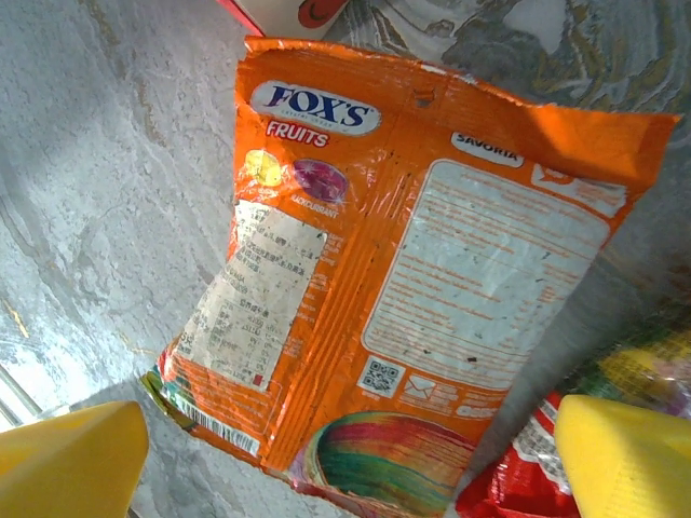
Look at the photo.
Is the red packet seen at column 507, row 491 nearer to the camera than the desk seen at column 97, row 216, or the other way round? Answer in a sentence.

Comparing the desk seen at column 97, row 216 with the red packet seen at column 507, row 491, the nearer to the camera is the red packet.

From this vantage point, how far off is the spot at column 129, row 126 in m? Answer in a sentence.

From the viewpoint of this photo, the spot at column 129, row 126 is 0.199 m away.

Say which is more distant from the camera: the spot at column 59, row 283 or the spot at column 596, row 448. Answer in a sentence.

Of the spot at column 59, row 283 and the spot at column 596, row 448, the more distant from the viewpoint is the spot at column 59, row 283.

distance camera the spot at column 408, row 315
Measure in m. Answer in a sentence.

The distance from the camera to the spot at column 408, row 315 comes out to 0.124 m.

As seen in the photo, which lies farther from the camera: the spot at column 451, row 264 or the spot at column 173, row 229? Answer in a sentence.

Between the spot at column 451, row 264 and the spot at column 173, row 229, the more distant from the lens is the spot at column 173, row 229.

